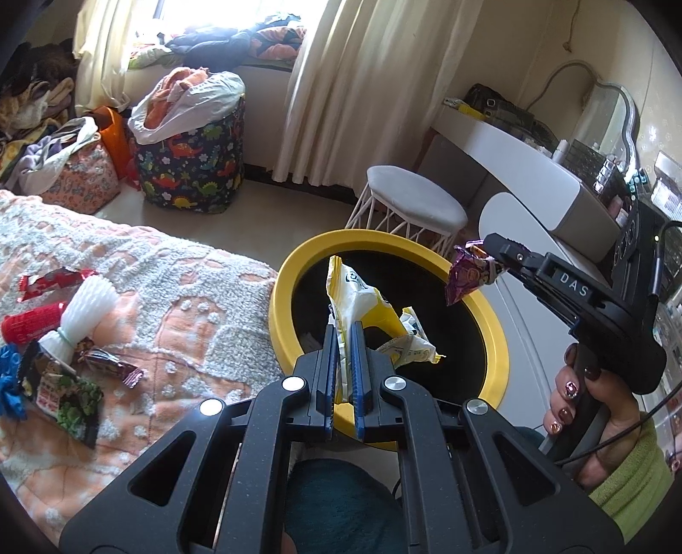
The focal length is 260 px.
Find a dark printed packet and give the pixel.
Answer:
(64,392)

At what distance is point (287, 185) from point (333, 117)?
1.535 ft

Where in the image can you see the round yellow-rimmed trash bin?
[281, 294]

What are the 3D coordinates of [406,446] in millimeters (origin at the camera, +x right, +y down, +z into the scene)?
(19, 49, 60)

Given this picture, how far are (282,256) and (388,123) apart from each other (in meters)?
0.745

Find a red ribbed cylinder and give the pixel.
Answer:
(30, 324)

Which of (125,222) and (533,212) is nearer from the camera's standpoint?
(533,212)

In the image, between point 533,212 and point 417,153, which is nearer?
point 533,212

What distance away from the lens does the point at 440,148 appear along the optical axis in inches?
45.21

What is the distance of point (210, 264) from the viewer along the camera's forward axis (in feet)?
0.831

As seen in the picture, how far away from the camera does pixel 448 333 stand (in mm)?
329

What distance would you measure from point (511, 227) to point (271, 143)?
1.109 metres

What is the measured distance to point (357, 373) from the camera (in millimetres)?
85

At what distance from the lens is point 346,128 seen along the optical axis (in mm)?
1076

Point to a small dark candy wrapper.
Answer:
[113,367]

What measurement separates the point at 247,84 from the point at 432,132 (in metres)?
0.931

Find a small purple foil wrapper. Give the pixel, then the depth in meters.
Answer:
(467,277), 0.197 meters

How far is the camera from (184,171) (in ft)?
2.770

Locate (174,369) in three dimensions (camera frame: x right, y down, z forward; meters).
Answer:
(-0.126, 0.075, 0.160)

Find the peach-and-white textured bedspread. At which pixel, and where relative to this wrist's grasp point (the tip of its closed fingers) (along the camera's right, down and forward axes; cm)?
(192,307), offset (-13.3, -0.2, 7.8)

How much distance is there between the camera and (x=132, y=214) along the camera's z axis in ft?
2.954

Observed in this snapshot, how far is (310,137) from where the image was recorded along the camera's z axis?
105.5 cm

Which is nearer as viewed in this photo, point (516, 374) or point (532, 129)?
point (516, 374)
